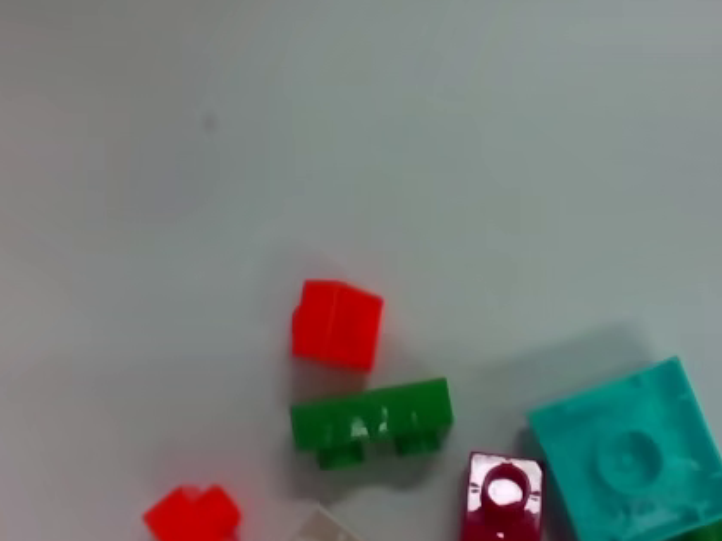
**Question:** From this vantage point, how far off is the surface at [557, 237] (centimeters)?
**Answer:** Around 22.2 centimeters

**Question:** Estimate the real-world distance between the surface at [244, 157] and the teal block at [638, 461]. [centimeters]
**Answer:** Around 10.4 centimeters

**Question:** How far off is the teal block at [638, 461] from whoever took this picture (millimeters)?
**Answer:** Around 202 millimeters

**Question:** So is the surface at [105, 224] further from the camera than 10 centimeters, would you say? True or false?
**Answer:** True

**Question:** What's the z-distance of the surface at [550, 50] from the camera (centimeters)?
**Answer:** Around 23.0 centimeters

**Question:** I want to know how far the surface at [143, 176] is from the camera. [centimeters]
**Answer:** Around 23.0 centimeters

